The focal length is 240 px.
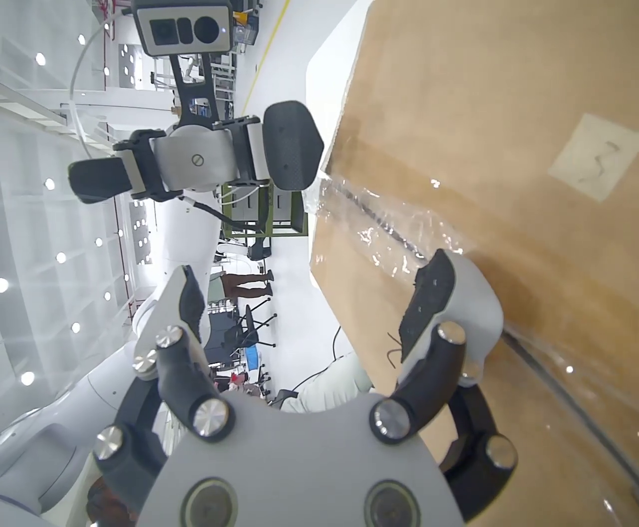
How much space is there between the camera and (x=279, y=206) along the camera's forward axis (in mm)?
2050

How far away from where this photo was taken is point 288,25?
236.6cm

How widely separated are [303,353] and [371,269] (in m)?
2.625

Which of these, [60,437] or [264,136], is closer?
[264,136]

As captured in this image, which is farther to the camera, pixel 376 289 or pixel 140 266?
pixel 140 266

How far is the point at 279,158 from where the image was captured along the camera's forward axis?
0.164 meters

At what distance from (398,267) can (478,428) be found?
0.090 metres

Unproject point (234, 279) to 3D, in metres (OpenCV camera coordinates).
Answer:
(-1.038, 0.348, 3.308)

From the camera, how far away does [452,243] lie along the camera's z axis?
10.8 cm

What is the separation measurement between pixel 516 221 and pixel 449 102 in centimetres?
6.2

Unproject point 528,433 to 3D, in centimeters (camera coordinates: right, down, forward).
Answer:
(8.3, 6.7, 7.9)

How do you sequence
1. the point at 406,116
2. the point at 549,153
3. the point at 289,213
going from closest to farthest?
the point at 549,153 → the point at 406,116 → the point at 289,213

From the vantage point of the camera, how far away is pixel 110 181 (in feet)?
0.426

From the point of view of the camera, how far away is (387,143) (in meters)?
0.142

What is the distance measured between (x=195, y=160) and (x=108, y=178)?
6.2 cm

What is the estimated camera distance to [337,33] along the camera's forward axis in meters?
0.452

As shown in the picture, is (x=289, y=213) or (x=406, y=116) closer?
(x=406, y=116)

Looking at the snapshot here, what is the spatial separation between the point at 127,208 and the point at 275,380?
550.9 cm

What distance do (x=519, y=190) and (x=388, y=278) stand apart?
0.287 feet

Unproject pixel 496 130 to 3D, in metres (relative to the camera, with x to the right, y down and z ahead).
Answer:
(0.072, -0.048, 0.085)

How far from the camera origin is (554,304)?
73mm

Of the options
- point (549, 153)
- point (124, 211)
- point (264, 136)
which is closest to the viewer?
point (549, 153)

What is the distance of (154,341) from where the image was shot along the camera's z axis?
0.080 m
